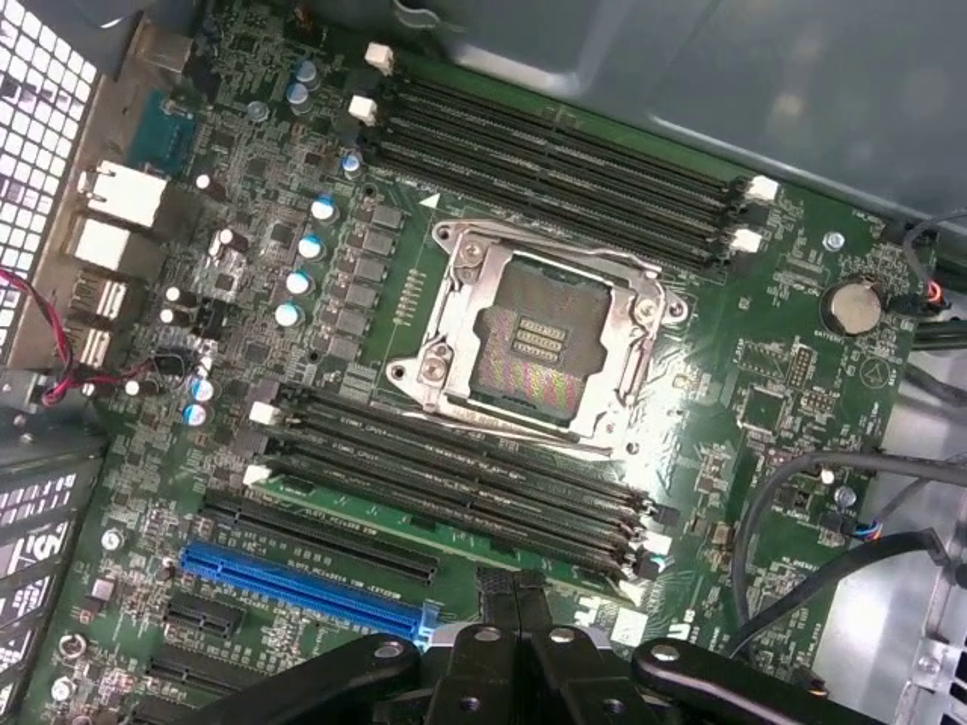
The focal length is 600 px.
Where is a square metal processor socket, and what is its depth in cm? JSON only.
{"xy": [535, 354], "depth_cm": 22.7}
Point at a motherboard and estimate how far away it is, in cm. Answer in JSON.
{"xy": [469, 325], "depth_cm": 22.0}
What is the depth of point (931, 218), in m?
0.224
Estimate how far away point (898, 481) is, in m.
0.233
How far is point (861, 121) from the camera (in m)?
0.185
